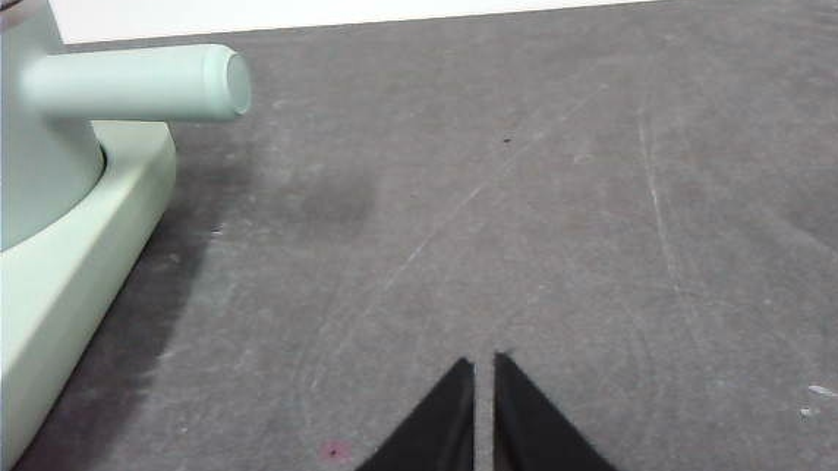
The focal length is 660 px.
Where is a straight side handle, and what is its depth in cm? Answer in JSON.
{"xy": [139, 81], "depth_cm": 26.2}
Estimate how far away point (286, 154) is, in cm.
44.5
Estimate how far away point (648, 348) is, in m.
0.285
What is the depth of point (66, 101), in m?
0.268
